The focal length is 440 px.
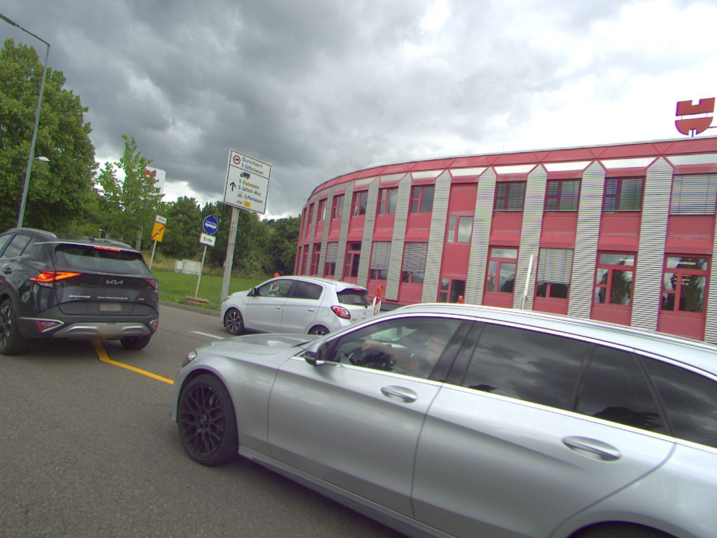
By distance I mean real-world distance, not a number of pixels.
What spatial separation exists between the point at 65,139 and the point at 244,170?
17747 mm

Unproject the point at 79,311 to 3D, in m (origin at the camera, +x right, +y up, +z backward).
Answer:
(-3.53, -0.52, -5.52)

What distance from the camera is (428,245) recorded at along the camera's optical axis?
21438 millimetres

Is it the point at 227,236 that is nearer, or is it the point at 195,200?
the point at 227,236

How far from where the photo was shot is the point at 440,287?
20.9 metres

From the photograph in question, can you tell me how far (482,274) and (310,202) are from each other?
1513 cm

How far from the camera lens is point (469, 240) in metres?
24.3

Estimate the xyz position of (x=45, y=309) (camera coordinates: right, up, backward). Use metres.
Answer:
(-3.86, -0.48, -5.37)

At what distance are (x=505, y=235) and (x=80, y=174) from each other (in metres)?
25.8

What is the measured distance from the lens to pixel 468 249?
20449 mm

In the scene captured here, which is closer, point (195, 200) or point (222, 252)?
point (222, 252)

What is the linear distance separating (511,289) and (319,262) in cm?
1147

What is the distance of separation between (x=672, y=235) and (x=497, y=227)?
20.8 ft

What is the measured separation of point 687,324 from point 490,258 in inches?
290

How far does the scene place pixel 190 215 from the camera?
67067 mm

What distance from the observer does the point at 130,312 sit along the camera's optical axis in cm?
604

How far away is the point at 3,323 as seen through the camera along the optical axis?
18.7 feet

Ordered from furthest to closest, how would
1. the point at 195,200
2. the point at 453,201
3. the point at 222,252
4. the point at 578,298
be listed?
the point at 195,200, the point at 222,252, the point at 453,201, the point at 578,298

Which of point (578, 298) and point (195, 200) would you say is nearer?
point (578, 298)

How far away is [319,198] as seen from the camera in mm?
29194

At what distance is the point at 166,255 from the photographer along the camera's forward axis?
59.6 meters

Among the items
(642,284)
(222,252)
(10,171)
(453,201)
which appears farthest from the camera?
(222,252)

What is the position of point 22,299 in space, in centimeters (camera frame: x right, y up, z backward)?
(-411, -36, -532)
